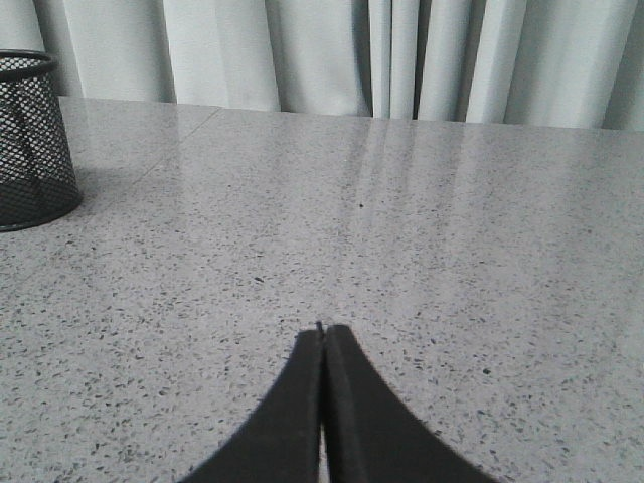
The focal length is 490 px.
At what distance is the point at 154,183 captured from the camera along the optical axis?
1.271ft

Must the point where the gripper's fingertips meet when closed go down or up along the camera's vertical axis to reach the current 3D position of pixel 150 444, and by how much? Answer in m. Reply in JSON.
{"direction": "down", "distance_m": 0.046}

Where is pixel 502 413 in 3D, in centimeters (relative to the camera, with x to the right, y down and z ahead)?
(7.1, 7.3, 19.9)

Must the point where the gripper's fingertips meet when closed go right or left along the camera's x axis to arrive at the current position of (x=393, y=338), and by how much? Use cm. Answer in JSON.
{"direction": "right", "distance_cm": 3.2}

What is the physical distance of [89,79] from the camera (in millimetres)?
599

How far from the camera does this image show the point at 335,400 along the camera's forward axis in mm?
83

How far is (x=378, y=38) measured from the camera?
21.98 inches

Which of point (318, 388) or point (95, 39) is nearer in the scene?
point (318, 388)

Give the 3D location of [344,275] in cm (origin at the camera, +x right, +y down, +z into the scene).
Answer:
(1.1, 2.5, 28.2)

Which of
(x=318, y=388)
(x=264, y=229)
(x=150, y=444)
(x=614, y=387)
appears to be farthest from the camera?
(x=264, y=229)

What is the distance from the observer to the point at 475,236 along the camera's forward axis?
0.33 meters

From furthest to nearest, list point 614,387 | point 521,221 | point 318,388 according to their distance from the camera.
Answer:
point 521,221 → point 614,387 → point 318,388

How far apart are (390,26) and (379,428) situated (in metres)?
0.55

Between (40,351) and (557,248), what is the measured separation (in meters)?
0.29

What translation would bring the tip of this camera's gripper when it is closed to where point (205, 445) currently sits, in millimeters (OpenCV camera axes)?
(-45, 47, 64)

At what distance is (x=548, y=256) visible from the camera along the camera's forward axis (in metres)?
0.31

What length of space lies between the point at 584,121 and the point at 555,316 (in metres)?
0.41

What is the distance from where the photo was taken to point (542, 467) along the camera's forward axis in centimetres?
17.7

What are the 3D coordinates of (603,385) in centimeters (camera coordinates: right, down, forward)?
(11.9, 6.6, 21.3)

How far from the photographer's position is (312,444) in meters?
0.07

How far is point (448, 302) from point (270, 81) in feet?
1.35

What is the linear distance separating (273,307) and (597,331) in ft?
0.53

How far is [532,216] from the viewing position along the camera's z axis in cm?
35.8

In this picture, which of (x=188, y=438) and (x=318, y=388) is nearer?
(x=318, y=388)

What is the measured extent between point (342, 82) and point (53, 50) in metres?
0.36

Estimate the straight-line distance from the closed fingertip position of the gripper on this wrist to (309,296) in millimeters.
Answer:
147

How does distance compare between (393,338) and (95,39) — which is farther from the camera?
(95,39)
